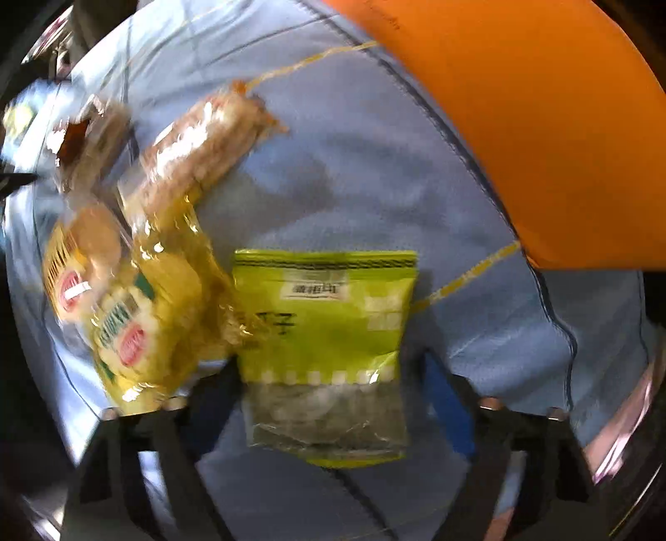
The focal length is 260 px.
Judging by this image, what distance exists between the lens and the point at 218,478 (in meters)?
0.105

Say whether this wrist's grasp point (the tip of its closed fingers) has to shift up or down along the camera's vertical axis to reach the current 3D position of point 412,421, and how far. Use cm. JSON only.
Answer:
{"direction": "down", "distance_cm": 3.3}

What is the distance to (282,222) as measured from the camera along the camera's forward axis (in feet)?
0.364

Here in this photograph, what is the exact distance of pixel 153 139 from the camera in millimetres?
108

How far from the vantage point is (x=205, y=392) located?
76 millimetres

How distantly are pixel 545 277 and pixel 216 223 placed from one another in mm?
178

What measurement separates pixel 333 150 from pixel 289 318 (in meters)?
0.079

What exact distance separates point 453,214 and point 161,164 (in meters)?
0.147

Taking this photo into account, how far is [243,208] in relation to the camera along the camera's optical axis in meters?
0.111

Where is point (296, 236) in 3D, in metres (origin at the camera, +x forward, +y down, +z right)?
(0.111, -0.020, -0.017)

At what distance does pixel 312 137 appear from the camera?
0.361 ft

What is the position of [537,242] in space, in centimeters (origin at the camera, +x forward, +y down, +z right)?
(9.7, -2.0, 10.1)

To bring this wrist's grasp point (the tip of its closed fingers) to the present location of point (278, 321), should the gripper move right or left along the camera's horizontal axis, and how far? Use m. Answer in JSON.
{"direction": "left", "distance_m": 0.023}

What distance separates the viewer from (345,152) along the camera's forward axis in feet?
0.362

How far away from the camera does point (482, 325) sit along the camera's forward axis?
0.368 feet

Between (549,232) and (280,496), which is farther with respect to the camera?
(280,496)

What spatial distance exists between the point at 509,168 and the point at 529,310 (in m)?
0.076

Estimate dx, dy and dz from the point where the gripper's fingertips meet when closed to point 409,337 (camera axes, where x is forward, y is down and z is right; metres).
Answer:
(-0.017, -0.011, 0.033)

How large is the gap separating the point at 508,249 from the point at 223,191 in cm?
14.6

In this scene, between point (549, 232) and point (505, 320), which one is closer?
point (549, 232)

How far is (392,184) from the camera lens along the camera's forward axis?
111 mm

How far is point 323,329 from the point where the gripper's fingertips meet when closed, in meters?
0.035

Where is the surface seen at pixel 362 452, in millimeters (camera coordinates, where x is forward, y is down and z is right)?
(90, 71, 12)

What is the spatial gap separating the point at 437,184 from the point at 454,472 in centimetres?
16.2
